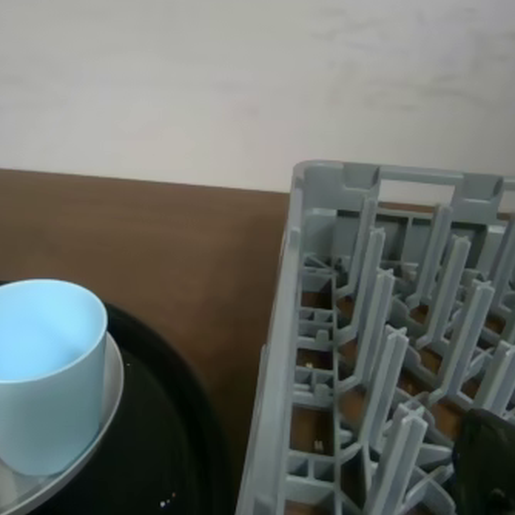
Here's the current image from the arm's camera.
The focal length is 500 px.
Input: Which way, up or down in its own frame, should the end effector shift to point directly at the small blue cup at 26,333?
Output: Down
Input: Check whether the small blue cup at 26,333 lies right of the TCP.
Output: Nope
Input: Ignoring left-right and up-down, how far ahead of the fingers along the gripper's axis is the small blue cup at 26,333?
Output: 6.3 in
